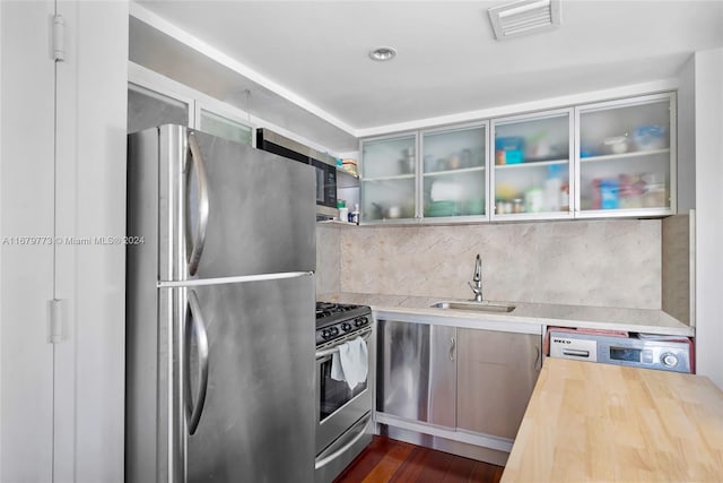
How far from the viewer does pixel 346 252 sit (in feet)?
11.7

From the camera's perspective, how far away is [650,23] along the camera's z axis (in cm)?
168

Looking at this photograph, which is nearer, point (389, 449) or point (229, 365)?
point (229, 365)

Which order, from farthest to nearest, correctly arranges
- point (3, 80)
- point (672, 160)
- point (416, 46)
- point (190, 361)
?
1. point (672, 160)
2. point (416, 46)
3. point (190, 361)
4. point (3, 80)

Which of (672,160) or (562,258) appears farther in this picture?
(562,258)

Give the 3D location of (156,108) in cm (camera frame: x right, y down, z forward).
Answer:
(-95, -62, 179)

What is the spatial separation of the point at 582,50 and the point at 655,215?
1.06m

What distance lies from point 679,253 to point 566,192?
0.67m

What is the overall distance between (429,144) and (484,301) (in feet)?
4.13

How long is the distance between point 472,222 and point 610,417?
1877mm

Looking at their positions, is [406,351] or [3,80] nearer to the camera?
[3,80]

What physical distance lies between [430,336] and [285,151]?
4.85 ft

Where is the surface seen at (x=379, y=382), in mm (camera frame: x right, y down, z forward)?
(121, 977, 2682)

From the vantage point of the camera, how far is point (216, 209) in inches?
52.9

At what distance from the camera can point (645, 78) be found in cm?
222

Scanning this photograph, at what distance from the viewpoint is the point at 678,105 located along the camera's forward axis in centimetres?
220

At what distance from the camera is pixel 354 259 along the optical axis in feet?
11.5

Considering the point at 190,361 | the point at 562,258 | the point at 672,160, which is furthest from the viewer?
the point at 562,258

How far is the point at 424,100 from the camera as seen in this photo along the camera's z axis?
2.54 m

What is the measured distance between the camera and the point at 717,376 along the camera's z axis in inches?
75.3

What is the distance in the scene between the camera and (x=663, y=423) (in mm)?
985

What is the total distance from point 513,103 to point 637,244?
1232mm

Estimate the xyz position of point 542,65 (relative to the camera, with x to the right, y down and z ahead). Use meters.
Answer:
(0.96, -0.93, 2.05)
